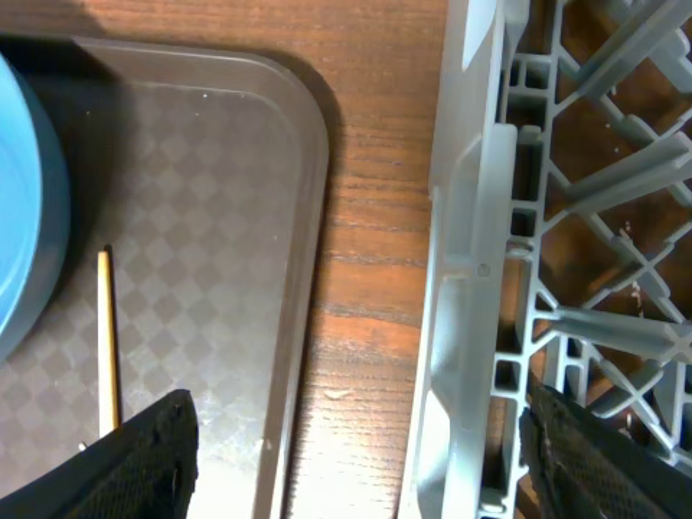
**Question:** Left/right offset of the wooden stick with respect to the end effector in m?
**Answer:** left 0.120 m

**Question:** How far does the TCP still need to travel forward to reach the level of the wooden stick in m?
**Answer:** around 0.102 m

